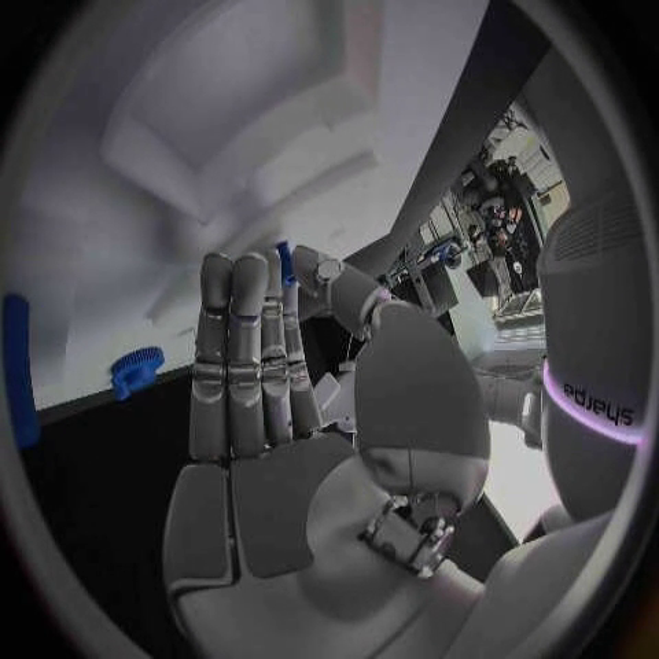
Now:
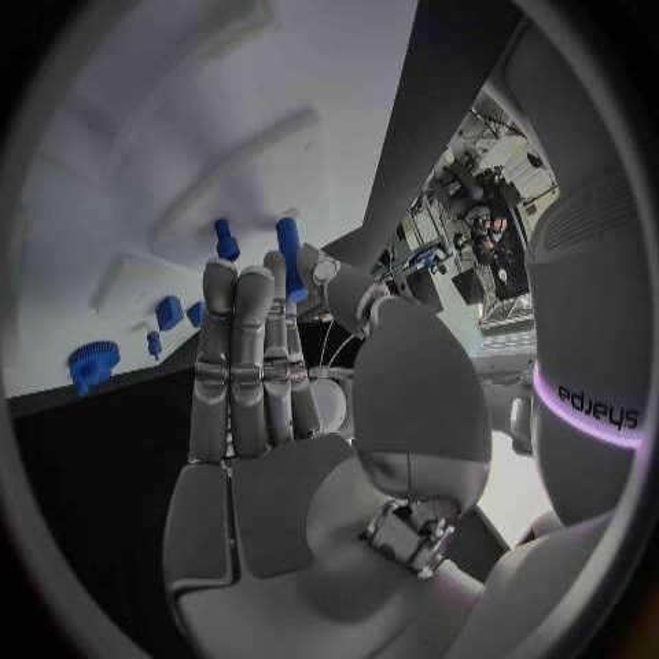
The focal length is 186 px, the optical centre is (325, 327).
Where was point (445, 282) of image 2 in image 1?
[460, 274]
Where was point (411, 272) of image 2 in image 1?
[426, 266]
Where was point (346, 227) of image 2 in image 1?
[374, 236]
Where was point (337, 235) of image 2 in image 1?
[364, 243]
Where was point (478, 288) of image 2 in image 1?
[493, 281]
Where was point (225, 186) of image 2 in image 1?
[287, 216]
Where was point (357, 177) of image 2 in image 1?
[390, 198]
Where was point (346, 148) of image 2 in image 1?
[385, 179]
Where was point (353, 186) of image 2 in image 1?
[386, 205]
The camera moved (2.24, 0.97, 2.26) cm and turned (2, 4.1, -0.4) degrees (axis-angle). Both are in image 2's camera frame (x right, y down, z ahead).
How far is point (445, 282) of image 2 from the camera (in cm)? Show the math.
Same point in image 1: (460, 274)
Lens distortion: too large to triangulate
Depth by eye: about 267.0 cm
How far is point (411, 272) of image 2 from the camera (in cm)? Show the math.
Same point in image 1: (426, 266)
Lens distortion: too large to triangulate
Depth by eye: about 124.9 cm
